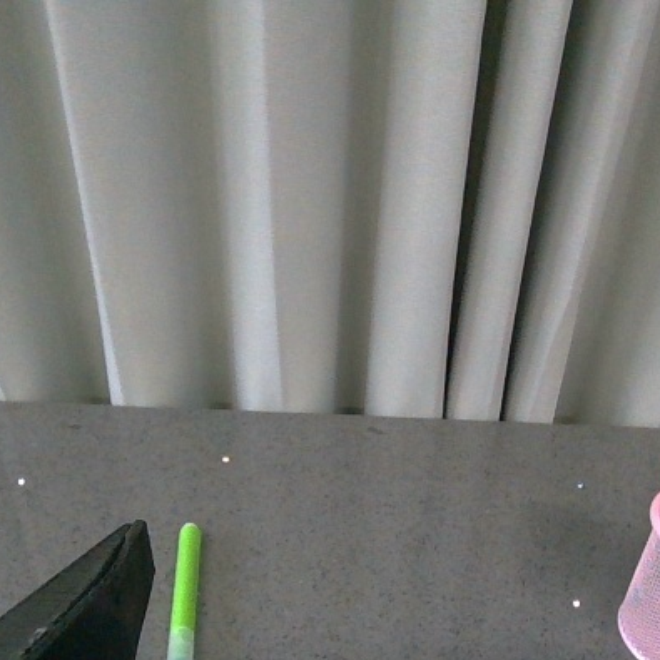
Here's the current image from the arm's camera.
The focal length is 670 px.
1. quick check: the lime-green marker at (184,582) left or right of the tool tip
left
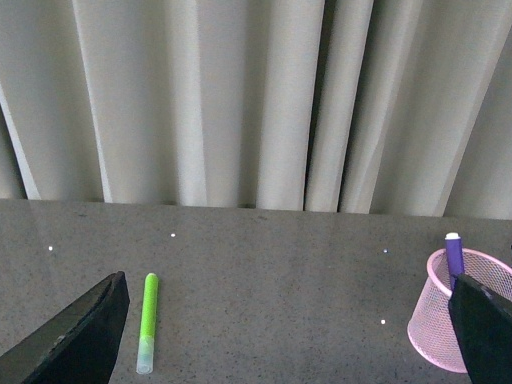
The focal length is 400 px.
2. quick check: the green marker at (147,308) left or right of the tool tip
left
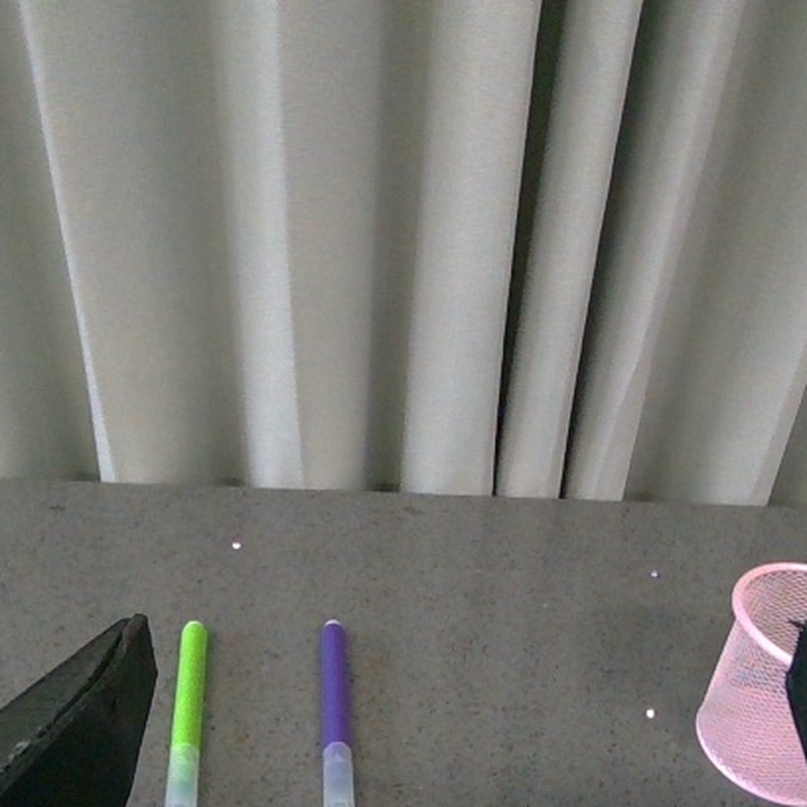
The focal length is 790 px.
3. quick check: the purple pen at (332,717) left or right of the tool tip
left
